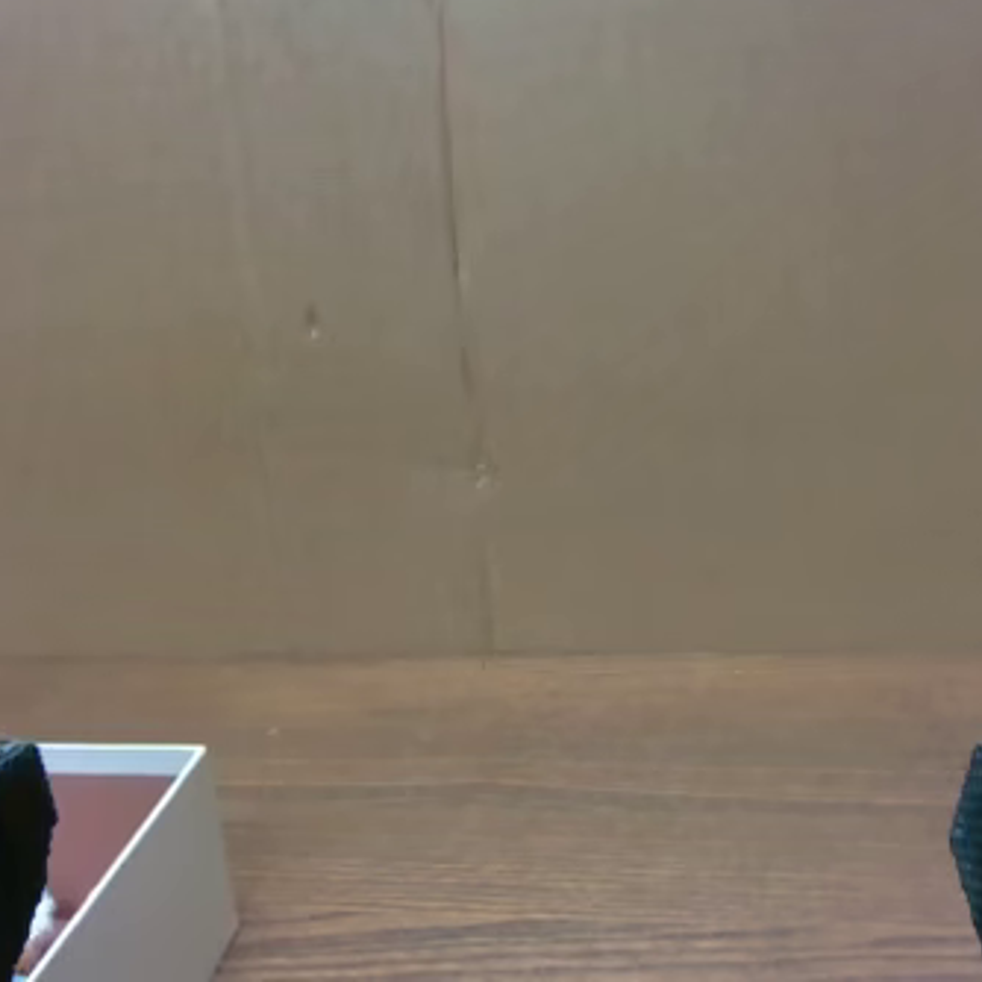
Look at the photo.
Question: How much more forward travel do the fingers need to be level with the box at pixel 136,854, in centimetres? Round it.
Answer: 18

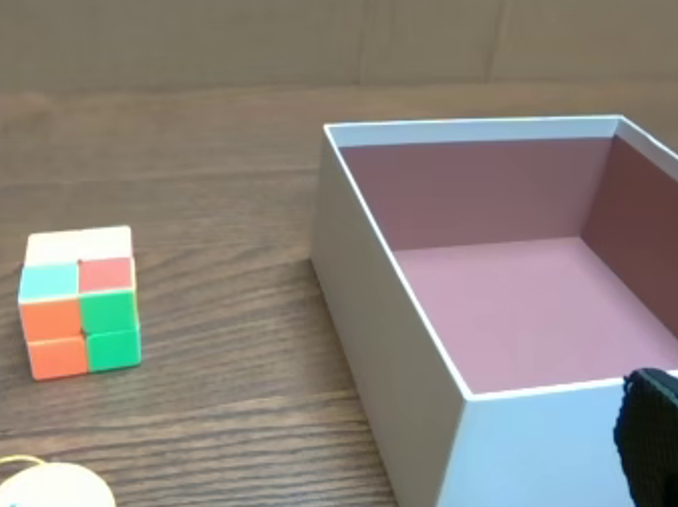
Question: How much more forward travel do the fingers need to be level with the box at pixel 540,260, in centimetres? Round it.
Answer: 27

